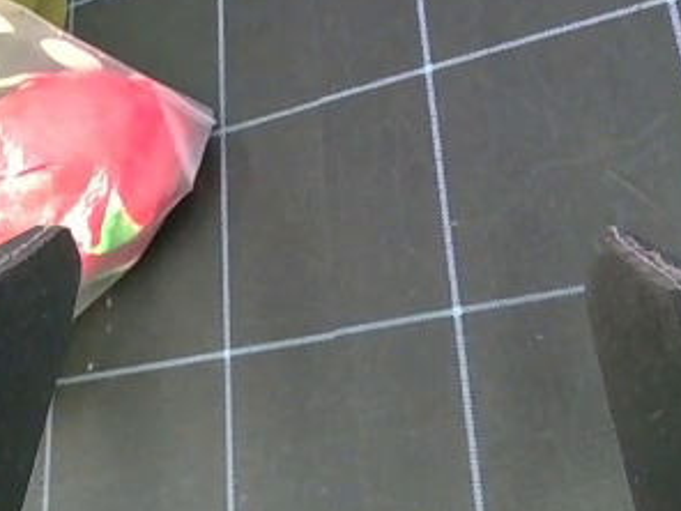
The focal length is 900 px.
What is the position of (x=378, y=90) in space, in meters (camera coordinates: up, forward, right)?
(0.074, 0.400, 0.017)

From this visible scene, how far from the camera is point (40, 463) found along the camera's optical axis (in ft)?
1.454

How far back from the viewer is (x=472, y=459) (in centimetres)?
34.6

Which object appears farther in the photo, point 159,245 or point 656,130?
point 159,245

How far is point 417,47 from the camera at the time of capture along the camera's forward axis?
0.395 m

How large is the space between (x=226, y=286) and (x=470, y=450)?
135 mm

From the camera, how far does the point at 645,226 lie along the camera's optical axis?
33.3 centimetres

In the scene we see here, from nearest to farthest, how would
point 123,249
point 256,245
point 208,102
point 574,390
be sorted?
1. point 574,390
2. point 123,249
3. point 256,245
4. point 208,102

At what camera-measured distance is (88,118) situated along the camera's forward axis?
37.4 cm

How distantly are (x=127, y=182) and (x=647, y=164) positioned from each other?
0.209 meters

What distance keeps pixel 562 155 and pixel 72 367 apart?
255mm

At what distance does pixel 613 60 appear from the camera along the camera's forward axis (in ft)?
1.153

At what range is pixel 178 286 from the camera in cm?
42.9

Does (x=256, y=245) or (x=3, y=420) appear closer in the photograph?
(x=3, y=420)

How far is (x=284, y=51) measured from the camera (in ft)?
1.410

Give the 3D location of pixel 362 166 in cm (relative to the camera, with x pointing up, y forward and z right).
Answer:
(3.9, 39.5, 0.9)

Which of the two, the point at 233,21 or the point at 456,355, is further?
the point at 233,21

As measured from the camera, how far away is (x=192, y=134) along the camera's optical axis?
408 mm

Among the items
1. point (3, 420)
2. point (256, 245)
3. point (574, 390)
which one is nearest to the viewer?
point (3, 420)

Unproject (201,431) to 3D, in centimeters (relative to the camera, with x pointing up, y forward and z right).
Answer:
(-7.6, 40.4, -6.1)

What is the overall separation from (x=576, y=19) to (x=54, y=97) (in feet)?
0.727

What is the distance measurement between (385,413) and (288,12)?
0.650 ft

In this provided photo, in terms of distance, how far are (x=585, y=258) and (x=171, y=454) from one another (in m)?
0.199
